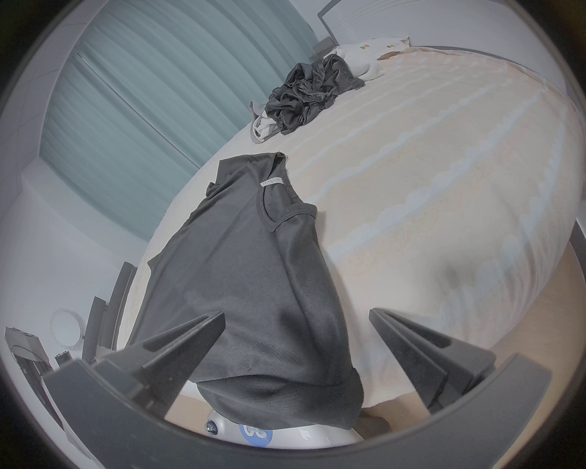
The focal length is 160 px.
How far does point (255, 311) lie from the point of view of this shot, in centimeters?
13.3 centimeters
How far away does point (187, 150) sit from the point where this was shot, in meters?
1.331 meters
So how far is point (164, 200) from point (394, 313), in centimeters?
235.1 centimeters
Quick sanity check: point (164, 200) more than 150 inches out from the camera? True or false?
false
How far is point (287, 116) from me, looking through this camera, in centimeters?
31.7 centimeters
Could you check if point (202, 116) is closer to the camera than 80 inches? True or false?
true
